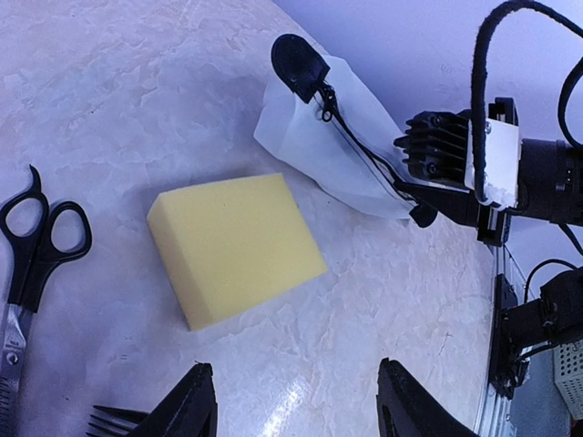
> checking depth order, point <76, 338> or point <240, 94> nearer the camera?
Point <76, 338> is nearer.
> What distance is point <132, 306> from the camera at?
I'd estimate 146 mm.
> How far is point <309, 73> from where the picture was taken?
The depth is 170 mm.
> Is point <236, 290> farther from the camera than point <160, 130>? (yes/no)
no
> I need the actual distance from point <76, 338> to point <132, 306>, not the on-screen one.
About 34 mm, straight-line.
